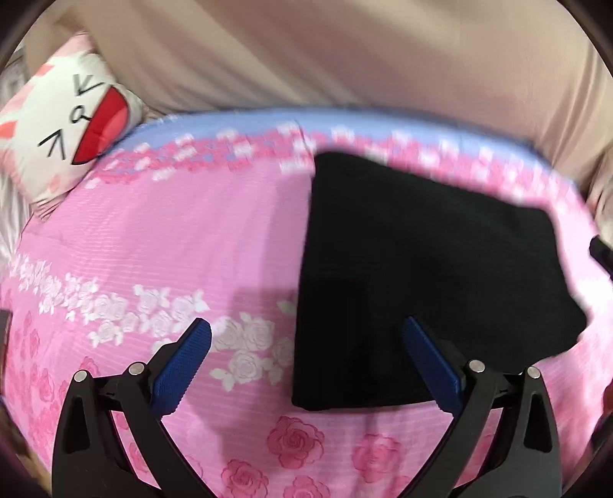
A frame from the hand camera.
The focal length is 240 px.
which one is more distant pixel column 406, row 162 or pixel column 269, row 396 Pixel column 406, row 162.
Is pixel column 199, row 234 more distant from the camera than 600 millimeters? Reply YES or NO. NO.
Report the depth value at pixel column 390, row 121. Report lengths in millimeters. Around 378 millimeters.
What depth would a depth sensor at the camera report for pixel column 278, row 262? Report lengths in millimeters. Around 201 millimeters.
